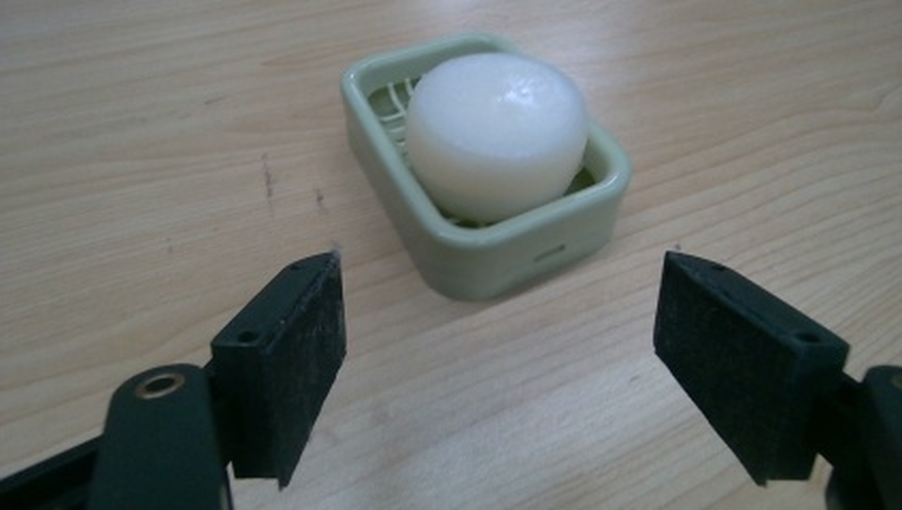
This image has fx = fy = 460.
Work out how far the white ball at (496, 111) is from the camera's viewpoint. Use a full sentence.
From the viewpoint of this photo, the white ball at (496, 111) is 15.5 cm away.

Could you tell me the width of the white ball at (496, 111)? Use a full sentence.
From the image, the width of the white ball at (496, 111) is estimated at 6.2 cm.

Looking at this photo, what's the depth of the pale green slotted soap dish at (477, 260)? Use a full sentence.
The camera is separated from the pale green slotted soap dish at (477, 260) by 15.7 cm.

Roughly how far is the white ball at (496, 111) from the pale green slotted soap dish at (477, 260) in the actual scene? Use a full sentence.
The distance of the white ball at (496, 111) from the pale green slotted soap dish at (477, 260) is about 5.1 cm.

